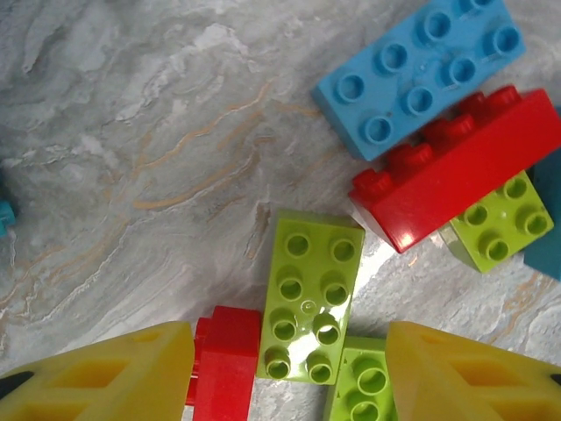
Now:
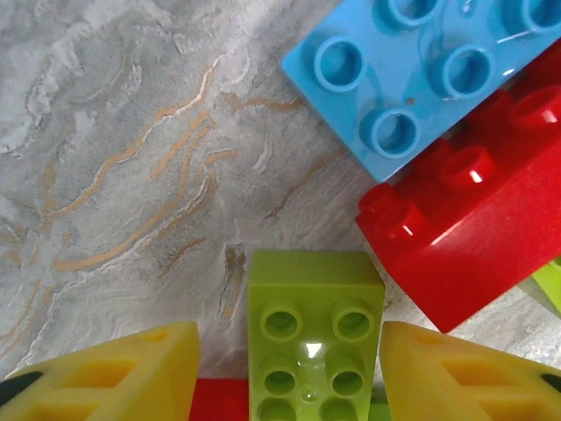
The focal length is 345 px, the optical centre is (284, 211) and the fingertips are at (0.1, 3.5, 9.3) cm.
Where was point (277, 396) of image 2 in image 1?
[286, 304]
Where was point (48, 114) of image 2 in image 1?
[156, 98]
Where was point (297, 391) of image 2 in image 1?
[300, 302]
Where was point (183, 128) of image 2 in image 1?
[243, 119]
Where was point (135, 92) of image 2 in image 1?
[216, 92]
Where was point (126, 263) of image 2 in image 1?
[186, 208]
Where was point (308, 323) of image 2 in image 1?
[315, 247]
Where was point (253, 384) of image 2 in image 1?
[271, 293]
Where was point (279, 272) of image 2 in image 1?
[297, 217]
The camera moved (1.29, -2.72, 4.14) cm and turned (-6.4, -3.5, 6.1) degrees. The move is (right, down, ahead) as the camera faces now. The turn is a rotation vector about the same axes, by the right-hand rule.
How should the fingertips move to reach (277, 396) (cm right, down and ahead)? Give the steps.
Match in image 1: (286, 304)
Lens distortion: small
With the camera's turn undone = (286, 304) rotated by (6.4, 3.5, -6.1) degrees = (314, 262)
Parallax in y = 262 - 396 = -134 px
Pixels from centre = 262 - 211 = 51 px
Depth = (focal length * move down - pixels from centre * move ahead) / parallax = (345 * (-2.72) - 51 * 4.14) / (-134) = (-938.4 - 211.14) / (-134) = -1149.54 / (-134) = 8.6 cm
Right of the camera = (x - centre x) * depth / focal length = (277 - 284) * 8.6 / 345 = -0.2 cm
Down from the camera = (y - centre y) * depth / focal length = (396 - 211) * 8.6 / 345 = 4.6 cm
Offset = (right, down, depth) - fingertips = (-0.2, 4.6, 8.6) - (0.1, 3.5, 9.3) = (-0.3, 1.1, -0.7) cm
Between the fingers? yes
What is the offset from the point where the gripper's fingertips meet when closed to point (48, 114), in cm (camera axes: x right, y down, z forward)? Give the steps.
Match in image 1: (156, 98)
Lens distortion: small
With the camera's turn undone = (156, 98) rotated by (6.4, 3.5, -6.1) degrees = (161, 70)
Parallax in x = 161 - 48 = 113 px
Pixels from centre = 161 - 284 = -123 px
Depth = (focal length * move right - pixels from centre * move ahead) / parallax = (345 * 1.29 - (-123) * 4.14) / 113 = (445.05 - (-509.22)) / 113 = 954.27 / 113 = 8.4 cm
Right of the camera = (x - centre x) * depth / focal length = (48 - 284) * 8.4 / 345 = -5.7 cm
Down from the camera = (y - centre y) * depth / focal length = (114 - 211) * 8.4 / 345 = -2.4 cm
Offset = (right, down, depth) - fingertips = (-5.7, -2.4, 8.4) - (0.1, 3.5, 9.3) = (-5.8, -5.9, -0.9) cm
Between the fingers? no
